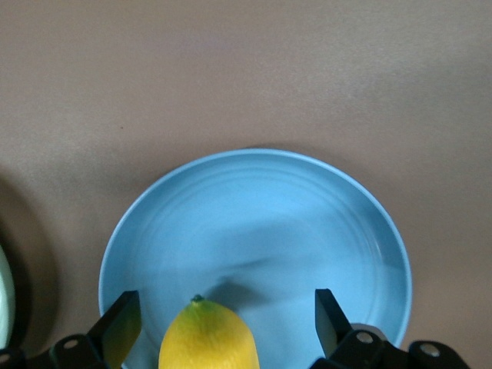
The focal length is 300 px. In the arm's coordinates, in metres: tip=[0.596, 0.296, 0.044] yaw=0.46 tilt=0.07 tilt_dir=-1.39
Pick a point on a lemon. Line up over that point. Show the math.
Lemon: pixel (208, 338)
Going straight down, the gripper lands at: (232, 261)
Gap right in the picture ≈ -0.012 m
Gap up in the picture ≈ -0.026 m
Picture right, in the arm's axes = (cos(yaw), sin(yaw)) = (cos(0.46), sin(0.46)) = (0.896, 0.444)
Picture up, in the arm's axes = (-sin(yaw), cos(yaw)) = (-0.444, 0.896)
Move = gap right × picture right + gap up × picture up = -0.012 × (0.896, 0.444) + (-0.026) × (-0.444, 0.896) = (0.001, -0.029) m
New position = tip + move = (0.596, 0.296) + (0.001, -0.029) = (0.597, 0.267) m
Distance to move = √(0.001² + (-0.029)²) = 0.029 m
Lined up before the move (within 0.02 m)? 0.029 ≥ 0.02, so no
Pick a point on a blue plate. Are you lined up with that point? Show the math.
Blue plate: pixel (307, 223)
Going straight down, the gripper lands at: (232, 261)
Gap right in the picture ≈ 0.050 m
Gap up in the picture ≈ 0.027 m
Picture right, in the arm's axes = (cos(yaw), sin(yaw)) = (cos(0.46), sin(0.46)) = (0.896, 0.444)
Picture up, in the arm's axes = (-sin(yaw), cos(yaw)) = (-0.444, 0.896)
Move = gap right × picture right + gap up × picture up = 0.050 × (0.896, 0.444) + 0.027 × (-0.444, 0.896) = (0.033, 0.046) m
New position = tip + move = (0.596, 0.296) + (0.033, 0.046) = (0.629, 0.342) m
Distance to move = √(0.033² + 0.046²) = 0.057 m
Lined up (within 0.02 m)? 0.057 ≥ 0.02, so no
